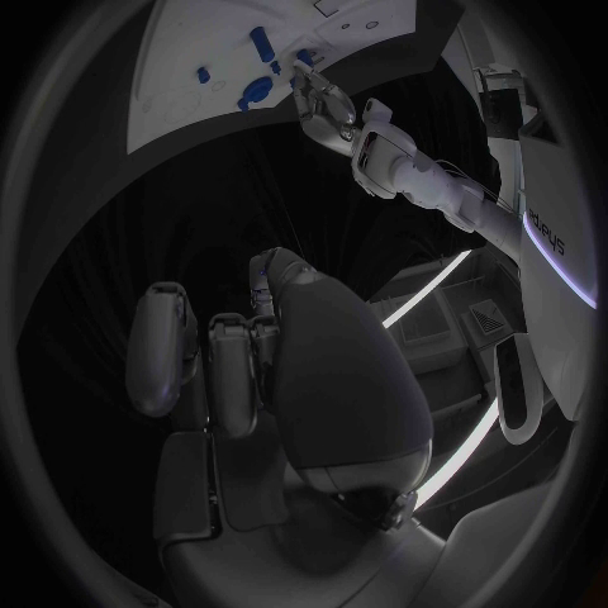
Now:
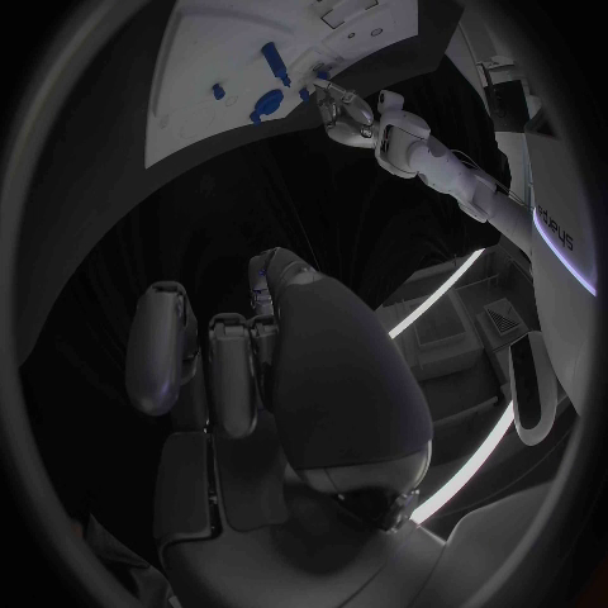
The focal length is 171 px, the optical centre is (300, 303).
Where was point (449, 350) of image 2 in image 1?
[433, 347]
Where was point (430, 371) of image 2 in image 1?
[414, 368]
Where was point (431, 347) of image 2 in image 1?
[415, 344]
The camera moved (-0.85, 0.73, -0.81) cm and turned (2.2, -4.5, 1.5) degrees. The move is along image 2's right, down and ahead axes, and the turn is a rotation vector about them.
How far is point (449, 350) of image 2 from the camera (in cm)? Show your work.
Same point in image 1: (433, 347)
Lens distortion: too large to triangulate
Depth ≈ 174.3 cm
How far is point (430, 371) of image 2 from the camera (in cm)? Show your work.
Same point in image 1: (414, 368)
Lens distortion: too large to triangulate
Depth ≈ 190.4 cm
